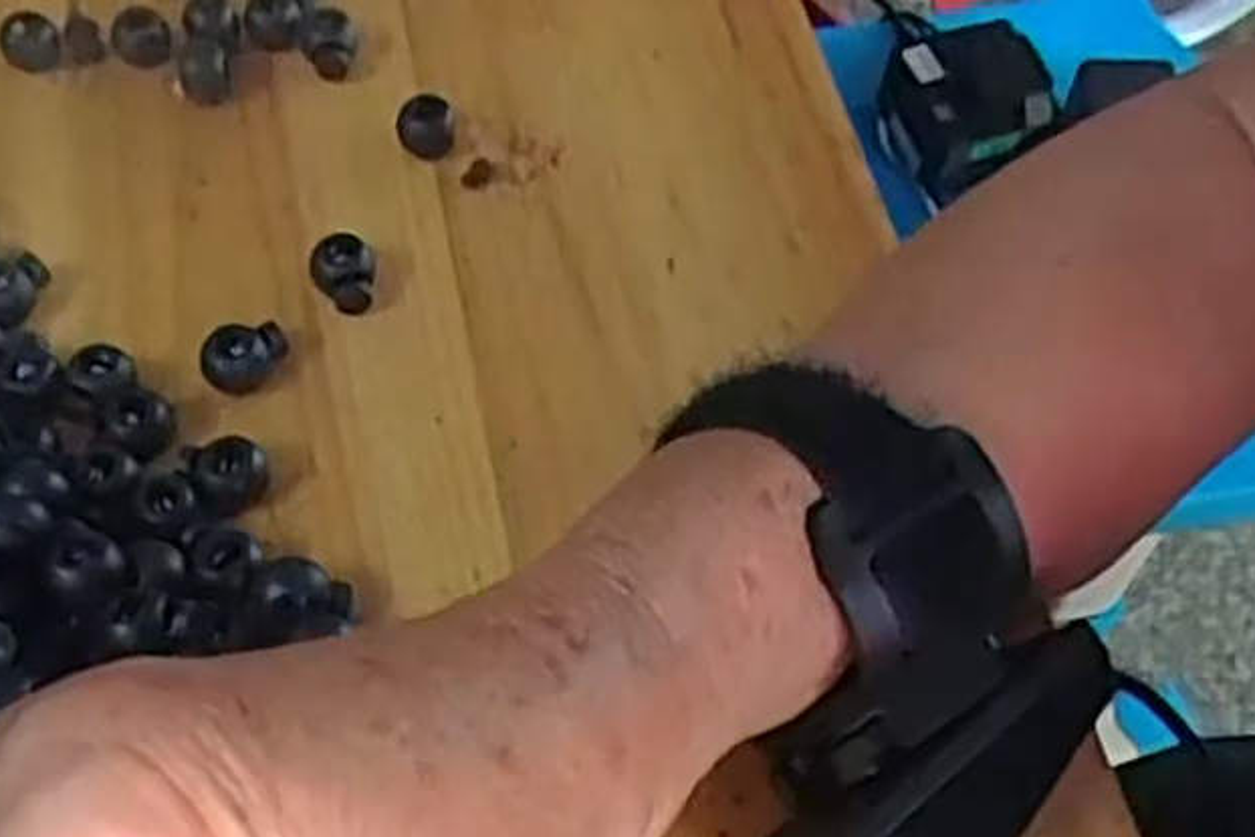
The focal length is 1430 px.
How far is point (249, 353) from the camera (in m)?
0.324
